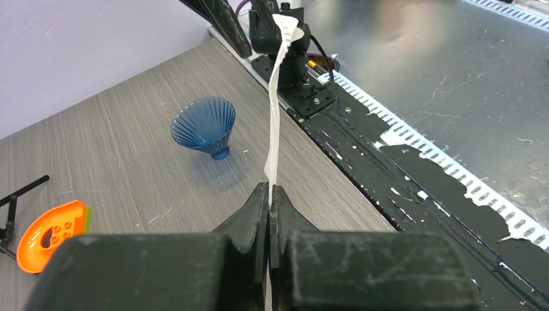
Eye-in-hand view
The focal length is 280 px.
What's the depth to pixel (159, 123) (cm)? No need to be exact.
approx. 53 centimeters
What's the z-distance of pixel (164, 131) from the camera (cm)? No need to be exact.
approx. 51 centimeters
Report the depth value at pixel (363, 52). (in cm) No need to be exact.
approx. 55 centimeters
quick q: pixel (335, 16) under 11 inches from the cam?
no
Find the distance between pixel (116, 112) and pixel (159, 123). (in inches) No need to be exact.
approx. 5 inches
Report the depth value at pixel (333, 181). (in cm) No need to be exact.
approx. 40 centimeters
